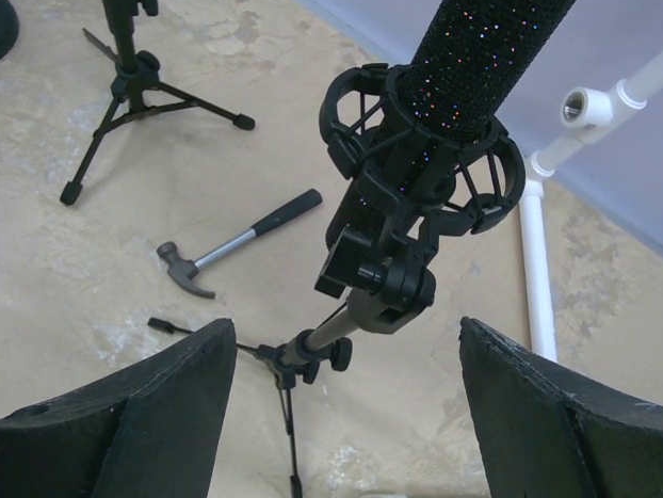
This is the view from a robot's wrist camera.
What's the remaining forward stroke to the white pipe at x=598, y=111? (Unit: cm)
Still 30.2 centimetres.

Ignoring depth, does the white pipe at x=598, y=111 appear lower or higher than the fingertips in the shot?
The white pipe at x=598, y=111 is higher in the shot.

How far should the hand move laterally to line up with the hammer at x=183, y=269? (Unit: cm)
For the hammer at x=183, y=269: 14.9 centimetres to the left.

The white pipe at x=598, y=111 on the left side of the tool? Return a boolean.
false

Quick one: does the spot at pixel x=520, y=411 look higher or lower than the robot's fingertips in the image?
The spot at pixel x=520, y=411 is lower in the image.

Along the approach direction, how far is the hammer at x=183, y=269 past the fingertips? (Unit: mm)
186 millimetres.

